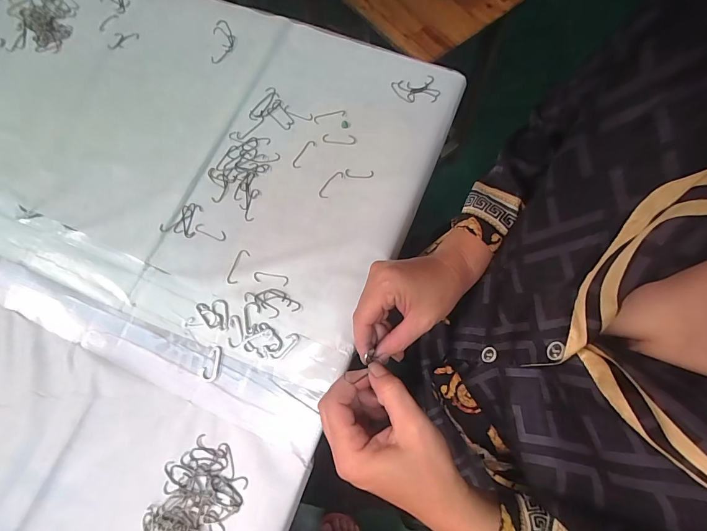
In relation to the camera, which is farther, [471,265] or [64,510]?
[64,510]

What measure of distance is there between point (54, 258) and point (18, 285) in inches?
1.86

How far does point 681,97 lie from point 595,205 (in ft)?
0.20

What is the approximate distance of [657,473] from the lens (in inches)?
7.57

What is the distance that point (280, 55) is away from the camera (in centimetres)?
48.3

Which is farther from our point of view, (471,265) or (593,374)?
(471,265)

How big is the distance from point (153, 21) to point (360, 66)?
1.012ft

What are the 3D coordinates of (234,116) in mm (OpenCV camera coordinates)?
(-156, -195, 469)

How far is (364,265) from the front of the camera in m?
0.40

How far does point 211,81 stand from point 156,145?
0.378 ft

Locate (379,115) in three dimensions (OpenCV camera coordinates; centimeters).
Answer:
(3.3, -19.2, 45.9)

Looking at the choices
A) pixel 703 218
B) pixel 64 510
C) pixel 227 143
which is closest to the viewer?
pixel 703 218

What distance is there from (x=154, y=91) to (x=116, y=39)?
0.386ft

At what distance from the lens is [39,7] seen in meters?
0.53

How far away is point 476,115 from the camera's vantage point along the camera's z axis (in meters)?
1.52

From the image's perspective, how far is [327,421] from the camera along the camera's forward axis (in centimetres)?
25.8

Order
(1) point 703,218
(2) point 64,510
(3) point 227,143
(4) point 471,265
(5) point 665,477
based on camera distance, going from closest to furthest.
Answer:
1. (1) point 703,218
2. (5) point 665,477
3. (4) point 471,265
4. (2) point 64,510
5. (3) point 227,143

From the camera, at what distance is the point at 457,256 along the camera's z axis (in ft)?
1.02

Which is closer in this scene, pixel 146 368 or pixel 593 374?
pixel 593 374

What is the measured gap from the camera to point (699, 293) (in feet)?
0.62

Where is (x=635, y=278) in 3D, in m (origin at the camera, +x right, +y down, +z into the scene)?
(0.143, 0.007, 0.182)

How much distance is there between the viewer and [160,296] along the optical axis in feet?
1.33

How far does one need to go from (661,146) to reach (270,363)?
35.5 centimetres
